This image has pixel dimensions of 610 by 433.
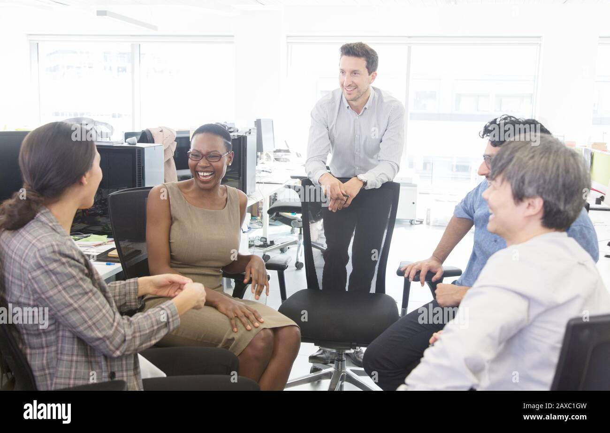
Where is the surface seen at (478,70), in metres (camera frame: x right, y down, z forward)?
(2.50, -2.10, 7.66)

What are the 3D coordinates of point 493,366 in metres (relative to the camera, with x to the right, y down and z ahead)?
(0.39, 0.31, 1.10)

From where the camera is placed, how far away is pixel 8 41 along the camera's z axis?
27.7 ft

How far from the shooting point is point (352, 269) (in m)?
2.46

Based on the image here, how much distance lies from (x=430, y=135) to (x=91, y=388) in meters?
7.41

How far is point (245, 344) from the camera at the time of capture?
188 cm

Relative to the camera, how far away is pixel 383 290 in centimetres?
246

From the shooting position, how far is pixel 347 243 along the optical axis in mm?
2439

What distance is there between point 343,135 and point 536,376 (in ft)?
6.30

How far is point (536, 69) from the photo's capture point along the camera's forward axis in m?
7.45

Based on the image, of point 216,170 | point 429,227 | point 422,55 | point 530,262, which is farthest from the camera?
point 422,55

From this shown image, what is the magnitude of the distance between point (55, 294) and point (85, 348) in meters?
0.18

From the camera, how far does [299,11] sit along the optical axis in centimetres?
770

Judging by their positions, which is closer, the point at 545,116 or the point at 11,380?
the point at 11,380

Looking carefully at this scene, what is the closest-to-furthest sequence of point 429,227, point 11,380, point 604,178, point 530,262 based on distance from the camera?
1. point 530,262
2. point 11,380
3. point 604,178
4. point 429,227

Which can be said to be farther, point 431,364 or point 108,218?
point 108,218

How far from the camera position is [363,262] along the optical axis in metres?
2.43

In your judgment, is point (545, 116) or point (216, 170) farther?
point (545, 116)

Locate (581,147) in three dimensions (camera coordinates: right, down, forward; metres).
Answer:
(3.29, -0.82, 6.32)

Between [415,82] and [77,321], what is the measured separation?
7311mm

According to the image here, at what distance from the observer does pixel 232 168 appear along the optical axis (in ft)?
12.7

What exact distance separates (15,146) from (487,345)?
232cm

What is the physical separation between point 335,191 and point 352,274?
0.43m
